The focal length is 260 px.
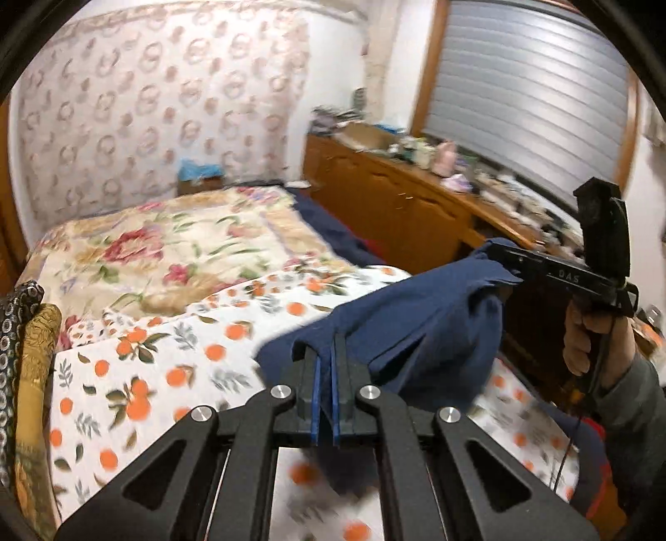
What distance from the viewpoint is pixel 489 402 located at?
0.760ft

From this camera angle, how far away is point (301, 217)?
108.9 centimetres

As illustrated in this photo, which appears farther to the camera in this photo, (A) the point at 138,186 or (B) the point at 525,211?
(A) the point at 138,186

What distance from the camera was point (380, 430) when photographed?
61 mm

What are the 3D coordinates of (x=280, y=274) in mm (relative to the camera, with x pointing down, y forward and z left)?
(-16, 707, 130)

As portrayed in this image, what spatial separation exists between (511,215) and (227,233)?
1.375 metres

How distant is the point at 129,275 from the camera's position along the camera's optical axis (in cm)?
62.6

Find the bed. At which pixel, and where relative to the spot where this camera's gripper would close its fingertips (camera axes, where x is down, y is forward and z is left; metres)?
(167, 258), offset (-0.106, 0.593, 0.522)

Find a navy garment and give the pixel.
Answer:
(416, 316)

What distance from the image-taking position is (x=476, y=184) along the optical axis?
1252 mm

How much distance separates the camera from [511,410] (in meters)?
0.225

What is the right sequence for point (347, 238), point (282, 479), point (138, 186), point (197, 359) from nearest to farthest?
point (282, 479) → point (197, 359) → point (347, 238) → point (138, 186)

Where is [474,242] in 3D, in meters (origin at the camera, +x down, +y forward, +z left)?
(-0.176, 1.045, -0.681)

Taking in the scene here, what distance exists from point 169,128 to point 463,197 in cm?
181.6

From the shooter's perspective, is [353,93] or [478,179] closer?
[478,179]

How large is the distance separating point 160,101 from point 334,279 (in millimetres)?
1730

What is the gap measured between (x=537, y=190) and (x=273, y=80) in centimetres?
183.8

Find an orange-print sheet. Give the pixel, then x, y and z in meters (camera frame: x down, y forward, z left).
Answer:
(167, 366), at (0.084, 0.206, 0.156)

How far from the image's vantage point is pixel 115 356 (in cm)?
19.3

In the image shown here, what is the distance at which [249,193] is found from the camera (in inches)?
46.58
